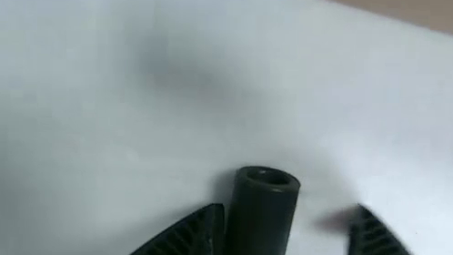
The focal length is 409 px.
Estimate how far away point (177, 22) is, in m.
0.112
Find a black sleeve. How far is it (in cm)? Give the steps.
Position in the image: (259, 233)
Opposite edges: (225, 228), (287, 240)
Size in pixels = √((287 − 225)² + (240 − 228)²) = 63 px
Physical size ≈ 2.0 cm
Depth = focal length × physical size ÷ size in pixels = 409 × 2.0 ÷ 63 = 13.0 cm
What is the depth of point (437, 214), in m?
0.129
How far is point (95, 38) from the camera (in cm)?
11.3
